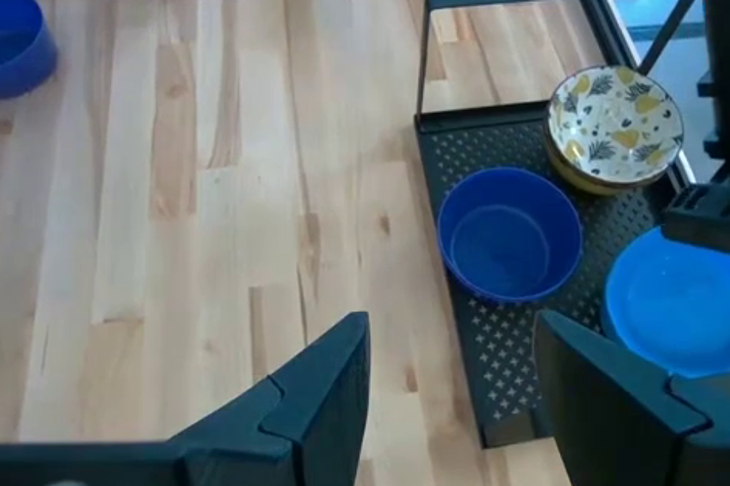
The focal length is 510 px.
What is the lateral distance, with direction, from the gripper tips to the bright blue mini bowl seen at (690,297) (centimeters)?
Right 22.8 cm
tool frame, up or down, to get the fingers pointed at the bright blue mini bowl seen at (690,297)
Down
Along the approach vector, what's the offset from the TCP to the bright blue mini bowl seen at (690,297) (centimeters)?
30.0 cm
